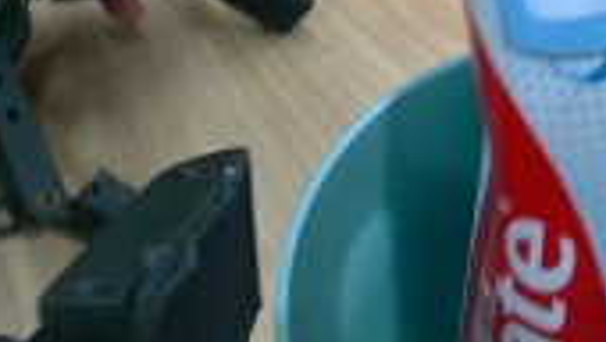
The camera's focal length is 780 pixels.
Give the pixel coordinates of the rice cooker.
The camera can't see the rice cooker from here.
How far from the camera would you say the toothpaste tube is in cm? Tell me briefly.
8.9 cm, roughly.
i need the depth for point (x=130, y=30)
Use cm. Tell me briefly.
31.0 cm.
Can you tell how far point (x=490, y=229) is from the camera in cm? Tell me briefly.
10.2 cm or so.
